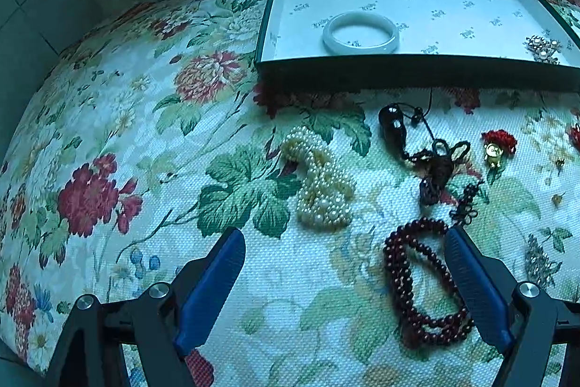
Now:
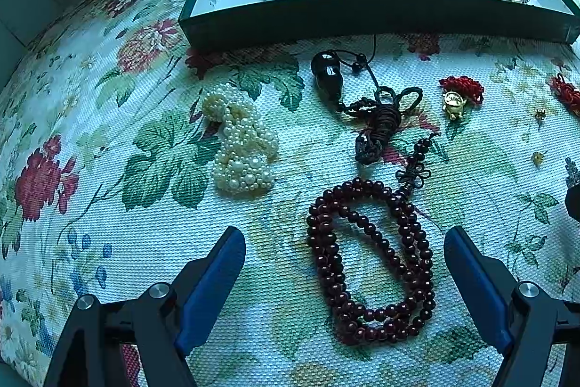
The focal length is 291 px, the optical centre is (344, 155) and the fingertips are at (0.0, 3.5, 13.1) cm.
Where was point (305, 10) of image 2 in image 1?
[370, 65]
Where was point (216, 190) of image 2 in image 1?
[299, 223]
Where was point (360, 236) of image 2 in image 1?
[423, 262]
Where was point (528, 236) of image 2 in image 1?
[548, 262]
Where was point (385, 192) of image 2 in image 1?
[444, 228]
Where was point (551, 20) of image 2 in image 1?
[573, 75]
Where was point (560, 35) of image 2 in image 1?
[579, 86]
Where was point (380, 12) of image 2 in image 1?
[433, 71]
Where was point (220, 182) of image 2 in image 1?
[305, 216]
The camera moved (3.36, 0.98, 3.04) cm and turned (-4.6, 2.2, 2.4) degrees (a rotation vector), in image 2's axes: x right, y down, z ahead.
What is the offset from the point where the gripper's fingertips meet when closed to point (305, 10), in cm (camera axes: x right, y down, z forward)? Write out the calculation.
In image 1: (370, 65)
Lens distortion: too large to triangulate
Depth by eye ≈ 16.1 cm
Right of the camera ≈ -2.4 cm
Down from the camera ≈ -8.9 cm
From the fingertips = (right, down, depth) - fingertips = (-2.4, -8.9, 16.1) - (0.0, 3.5, 13.1) = (-2.4, -12.4, 3.0) cm
Between the fingers? no
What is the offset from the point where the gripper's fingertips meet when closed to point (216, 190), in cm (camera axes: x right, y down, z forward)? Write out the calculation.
In image 1: (299, 223)
Lens distortion: too large to triangulate
Depth by eye ≈ 13.8 cm
Right of the camera ≈ -6.6 cm
Down from the camera ≈ 1.8 cm
From the fingertips = (right, down, depth) - fingertips = (-6.6, 1.8, 13.8) - (0.0, 3.5, 13.1) = (-6.6, -1.7, 0.7) cm
Between the fingers? no
